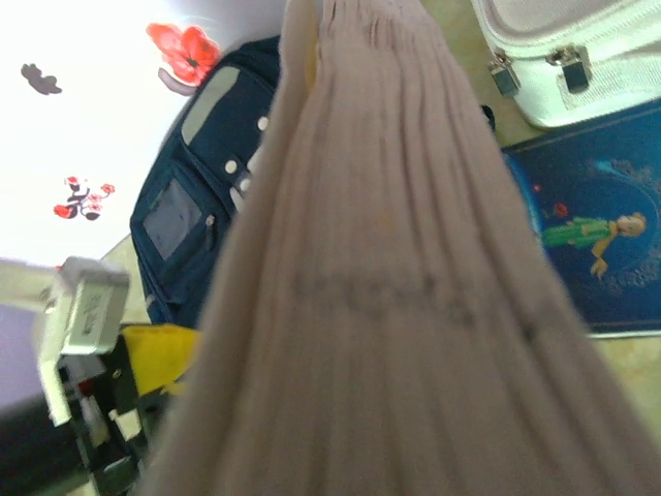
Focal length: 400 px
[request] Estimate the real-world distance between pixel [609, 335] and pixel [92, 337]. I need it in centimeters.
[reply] Approximately 27.7cm
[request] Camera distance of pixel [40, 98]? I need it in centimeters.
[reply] Approximately 48.6cm
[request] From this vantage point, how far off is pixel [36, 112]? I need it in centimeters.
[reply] Approximately 49.9cm
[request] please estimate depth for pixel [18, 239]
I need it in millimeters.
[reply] Approximately 671mm
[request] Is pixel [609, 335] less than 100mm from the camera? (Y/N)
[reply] N
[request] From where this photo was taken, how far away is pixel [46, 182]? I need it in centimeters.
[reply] Approximately 58.8cm
